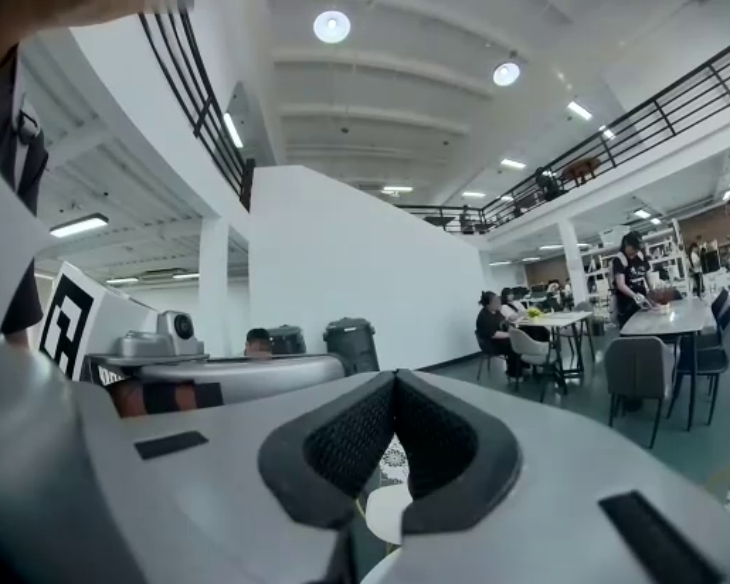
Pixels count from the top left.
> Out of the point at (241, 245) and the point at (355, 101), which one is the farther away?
the point at (355, 101)
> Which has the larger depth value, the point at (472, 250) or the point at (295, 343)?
the point at (472, 250)
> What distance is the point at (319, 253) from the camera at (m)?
3.10 meters
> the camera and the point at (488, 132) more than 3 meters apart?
yep
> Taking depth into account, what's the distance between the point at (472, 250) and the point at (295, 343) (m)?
3.34 meters
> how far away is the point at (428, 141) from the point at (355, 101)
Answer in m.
2.63 meters
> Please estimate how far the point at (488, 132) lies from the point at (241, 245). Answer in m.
6.75 meters
